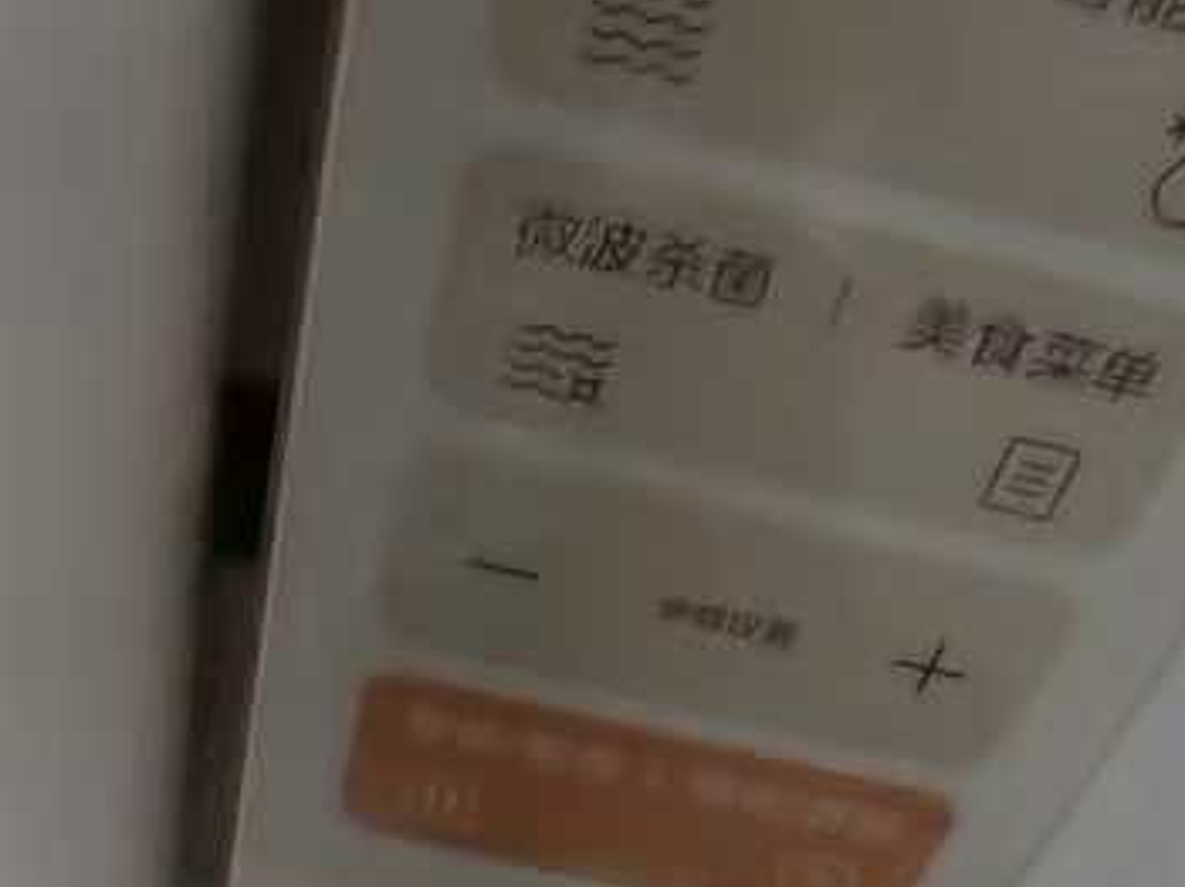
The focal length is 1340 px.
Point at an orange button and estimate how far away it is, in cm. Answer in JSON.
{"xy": [475, 773], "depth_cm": 13.1}
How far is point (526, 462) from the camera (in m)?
0.11
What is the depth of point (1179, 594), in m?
0.11
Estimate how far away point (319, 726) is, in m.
0.13
